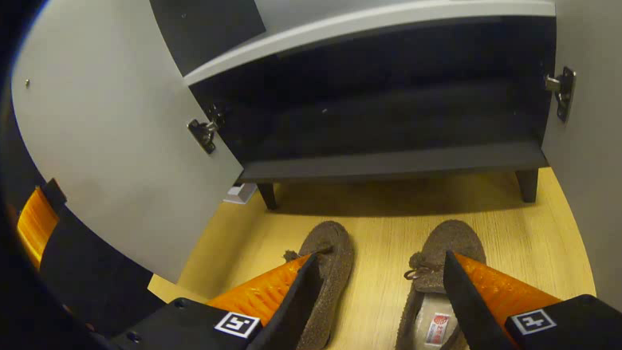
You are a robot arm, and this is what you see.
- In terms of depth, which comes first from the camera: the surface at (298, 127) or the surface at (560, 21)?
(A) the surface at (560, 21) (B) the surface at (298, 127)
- (A) the surface at (560, 21)
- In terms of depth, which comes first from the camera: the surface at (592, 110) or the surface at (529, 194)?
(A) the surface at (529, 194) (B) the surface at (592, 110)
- (B) the surface at (592, 110)
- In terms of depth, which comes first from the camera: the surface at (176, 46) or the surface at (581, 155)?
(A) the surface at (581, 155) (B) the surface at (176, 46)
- (A) the surface at (581, 155)
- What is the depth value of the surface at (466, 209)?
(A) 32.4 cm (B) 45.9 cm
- (A) 32.4 cm
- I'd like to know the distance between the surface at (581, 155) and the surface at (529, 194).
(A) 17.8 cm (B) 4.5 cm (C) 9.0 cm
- (A) 17.8 cm
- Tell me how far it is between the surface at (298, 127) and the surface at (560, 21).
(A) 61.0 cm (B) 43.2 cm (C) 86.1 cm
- (B) 43.2 cm
